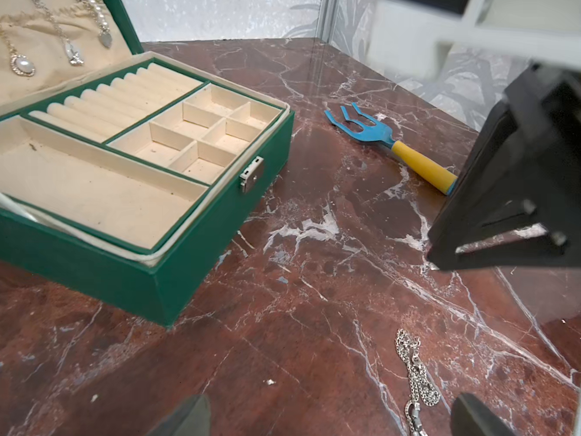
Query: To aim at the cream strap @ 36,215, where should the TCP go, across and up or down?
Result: 0.157m left, then 0.030m up
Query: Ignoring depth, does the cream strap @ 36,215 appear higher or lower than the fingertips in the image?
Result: higher
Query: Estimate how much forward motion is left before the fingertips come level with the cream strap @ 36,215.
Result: ~0.084m
